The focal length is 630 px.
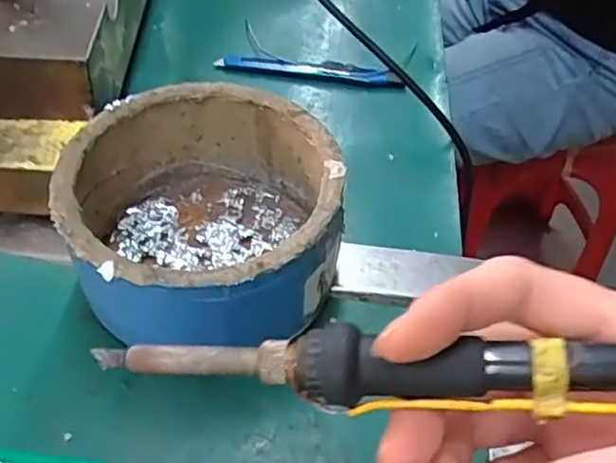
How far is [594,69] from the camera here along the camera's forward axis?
82.8 cm

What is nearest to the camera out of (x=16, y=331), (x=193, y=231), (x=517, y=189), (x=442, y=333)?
(x=442, y=333)

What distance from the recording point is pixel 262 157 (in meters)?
0.33

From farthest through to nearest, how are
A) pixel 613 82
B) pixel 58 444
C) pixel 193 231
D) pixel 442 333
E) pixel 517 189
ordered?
pixel 517 189, pixel 613 82, pixel 193 231, pixel 58 444, pixel 442 333

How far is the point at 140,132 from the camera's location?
309 mm

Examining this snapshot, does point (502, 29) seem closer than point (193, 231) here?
No

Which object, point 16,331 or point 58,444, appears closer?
point 58,444

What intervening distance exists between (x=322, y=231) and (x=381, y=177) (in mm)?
125

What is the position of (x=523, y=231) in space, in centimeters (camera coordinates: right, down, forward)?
(48.0, 0.1, 140.9)

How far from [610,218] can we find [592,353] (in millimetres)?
1064

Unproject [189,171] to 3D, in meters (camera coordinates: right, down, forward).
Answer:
(-0.064, -0.033, 0.342)

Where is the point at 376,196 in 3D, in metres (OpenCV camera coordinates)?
(0.038, -0.019, 0.352)

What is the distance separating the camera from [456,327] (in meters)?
0.17

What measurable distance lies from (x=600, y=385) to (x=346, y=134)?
0.25 metres

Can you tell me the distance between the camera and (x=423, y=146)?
15.52 inches

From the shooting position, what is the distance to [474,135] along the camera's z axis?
839 mm

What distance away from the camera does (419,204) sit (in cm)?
35.2

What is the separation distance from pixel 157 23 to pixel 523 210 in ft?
3.63

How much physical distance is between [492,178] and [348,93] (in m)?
0.73

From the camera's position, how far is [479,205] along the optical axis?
1143 millimetres

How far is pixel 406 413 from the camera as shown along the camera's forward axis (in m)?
0.17

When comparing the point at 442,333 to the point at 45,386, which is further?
the point at 45,386
